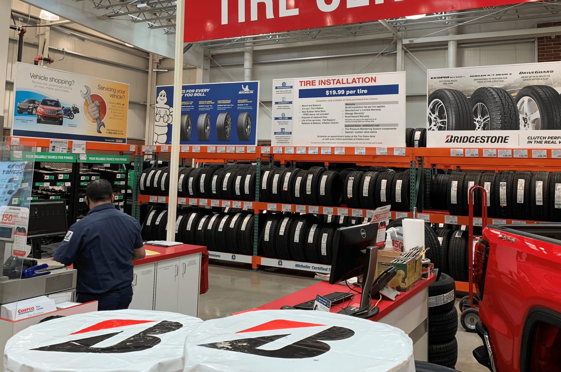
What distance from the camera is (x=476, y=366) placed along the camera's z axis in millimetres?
4048

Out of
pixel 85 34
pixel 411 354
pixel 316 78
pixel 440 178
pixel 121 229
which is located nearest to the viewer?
pixel 411 354

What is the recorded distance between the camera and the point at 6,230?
218cm

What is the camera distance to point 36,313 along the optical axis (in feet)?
7.72

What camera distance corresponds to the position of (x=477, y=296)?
4.27 m

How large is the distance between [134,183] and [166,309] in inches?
193

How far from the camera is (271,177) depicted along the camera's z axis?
294 inches

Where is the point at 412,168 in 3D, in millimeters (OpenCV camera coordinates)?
(1893, -244, 6482)

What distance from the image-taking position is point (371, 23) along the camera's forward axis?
13.7 meters

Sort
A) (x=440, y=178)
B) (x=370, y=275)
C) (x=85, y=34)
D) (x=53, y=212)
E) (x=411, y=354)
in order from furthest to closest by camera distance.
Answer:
1. (x=85, y=34)
2. (x=440, y=178)
3. (x=53, y=212)
4. (x=370, y=275)
5. (x=411, y=354)

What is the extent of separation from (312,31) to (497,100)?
9.69 metres

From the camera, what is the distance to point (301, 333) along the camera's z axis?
1315mm

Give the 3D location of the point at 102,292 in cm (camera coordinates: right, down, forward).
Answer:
(-129, 77, 331)

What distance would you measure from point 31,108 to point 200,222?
343cm

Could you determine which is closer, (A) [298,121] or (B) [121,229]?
(B) [121,229]

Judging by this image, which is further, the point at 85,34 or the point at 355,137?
the point at 85,34

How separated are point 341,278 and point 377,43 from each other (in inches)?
524

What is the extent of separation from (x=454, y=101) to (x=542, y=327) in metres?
4.70

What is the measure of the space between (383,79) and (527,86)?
6.52 ft

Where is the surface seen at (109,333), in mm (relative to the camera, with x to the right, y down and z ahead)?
(-513, 445, 1374)

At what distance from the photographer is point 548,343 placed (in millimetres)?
2323

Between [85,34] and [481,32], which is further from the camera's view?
[85,34]

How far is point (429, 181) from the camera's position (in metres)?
6.57
